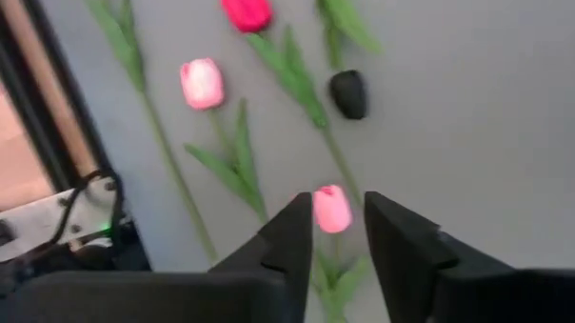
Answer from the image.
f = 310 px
Query: Sweeping your eyes across the image from left to right, which do you reach first, the red tulip at pixel column 246, row 7 or the black tulip at pixel column 347, row 88?
A. the red tulip
B. the black tulip
Result: A. the red tulip
Query: If this picture were projected onto a screen, which side would the pink tulip at pixel column 200, row 71 be on for the audience in front: left or right?
A. right
B. left
Result: B. left
Query: Which is horizontally closer to the image's right edge, the black tulip at pixel column 347, row 88 or the red tulip at pixel column 246, row 7?
A. the black tulip
B. the red tulip
Result: A. the black tulip
